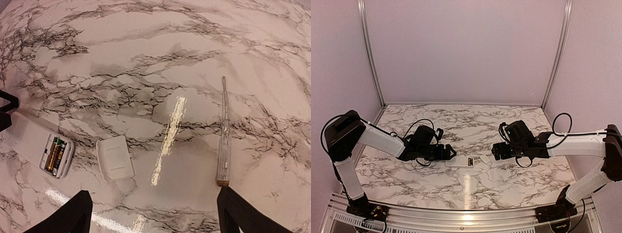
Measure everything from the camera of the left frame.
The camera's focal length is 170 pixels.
[request] Distance of the remote at (x=27, y=136) from the gripper fingertips? Reply in plain English.
[reply] 19.6 cm from the fingertips.
[request] From the tips of the fingers, how far is it to the detached white battery cover at (x=115, y=159)? Reply in plain English.
[reply] I'd put it at 9.8 cm.
